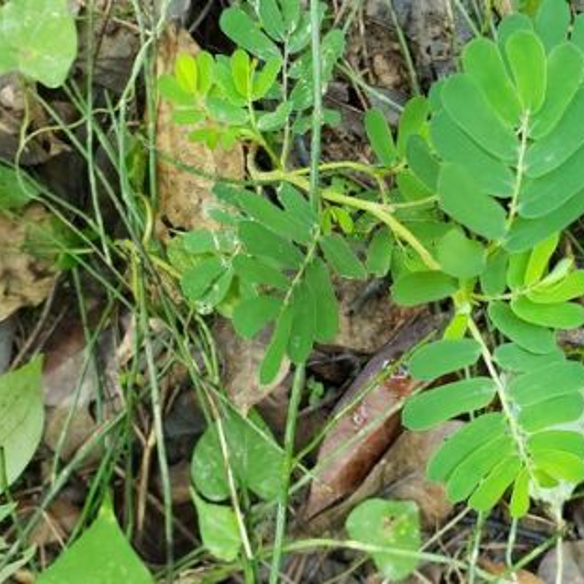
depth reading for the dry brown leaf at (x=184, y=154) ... 30.2 cm.
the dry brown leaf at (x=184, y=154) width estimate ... 1.6 cm.
